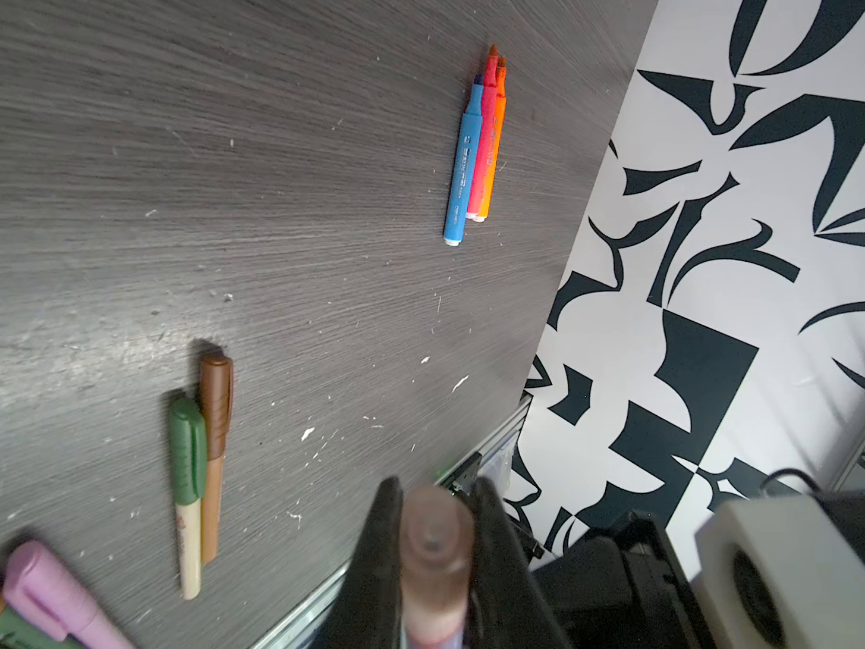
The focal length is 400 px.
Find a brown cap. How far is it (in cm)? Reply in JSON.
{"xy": [213, 364], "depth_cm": 19.6}
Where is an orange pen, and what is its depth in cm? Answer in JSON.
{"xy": [499, 109], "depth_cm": 31.4}
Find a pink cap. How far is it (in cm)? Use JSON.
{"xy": [43, 593], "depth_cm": 16.6}
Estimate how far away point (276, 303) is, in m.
0.226
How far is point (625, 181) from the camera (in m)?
0.670
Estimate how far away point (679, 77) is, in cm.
61.5
